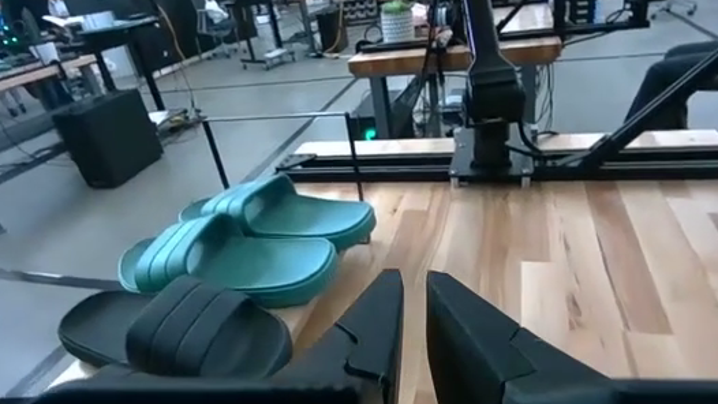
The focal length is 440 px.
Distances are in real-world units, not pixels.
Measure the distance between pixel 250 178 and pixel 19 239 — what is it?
1510mm

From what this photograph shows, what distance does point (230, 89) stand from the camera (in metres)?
5.38

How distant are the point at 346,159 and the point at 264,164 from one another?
2.65 metres

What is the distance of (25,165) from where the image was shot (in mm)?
3433

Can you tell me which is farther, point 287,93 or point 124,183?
point 287,93

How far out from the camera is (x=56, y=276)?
2.49 meters

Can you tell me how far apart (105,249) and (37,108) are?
1.82m

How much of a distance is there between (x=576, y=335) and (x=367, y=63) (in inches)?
62.25

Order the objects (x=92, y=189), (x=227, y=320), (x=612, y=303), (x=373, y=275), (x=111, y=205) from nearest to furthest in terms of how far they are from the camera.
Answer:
(x=227, y=320), (x=612, y=303), (x=373, y=275), (x=111, y=205), (x=92, y=189)

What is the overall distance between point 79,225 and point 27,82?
104.6cm

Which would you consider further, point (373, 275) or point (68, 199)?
point (68, 199)

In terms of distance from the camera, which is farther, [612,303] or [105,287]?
[105,287]

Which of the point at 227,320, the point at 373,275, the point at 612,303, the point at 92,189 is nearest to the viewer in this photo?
the point at 227,320

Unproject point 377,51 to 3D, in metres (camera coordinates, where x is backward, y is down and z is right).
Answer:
(-1.934, -0.653, 0.082)

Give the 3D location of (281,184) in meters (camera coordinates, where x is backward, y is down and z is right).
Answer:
(-0.604, -0.023, -0.103)

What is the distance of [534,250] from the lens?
21.38 inches

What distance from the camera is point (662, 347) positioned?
0.39 meters

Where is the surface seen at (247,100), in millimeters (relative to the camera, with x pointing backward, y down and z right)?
(-5117, -1153, -1255)

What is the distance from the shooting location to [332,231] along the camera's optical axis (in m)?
0.51

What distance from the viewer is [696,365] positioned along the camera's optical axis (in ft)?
1.20

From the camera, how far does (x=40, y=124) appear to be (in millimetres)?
3432

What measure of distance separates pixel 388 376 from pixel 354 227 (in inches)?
17.73

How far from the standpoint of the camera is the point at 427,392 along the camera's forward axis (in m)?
0.39
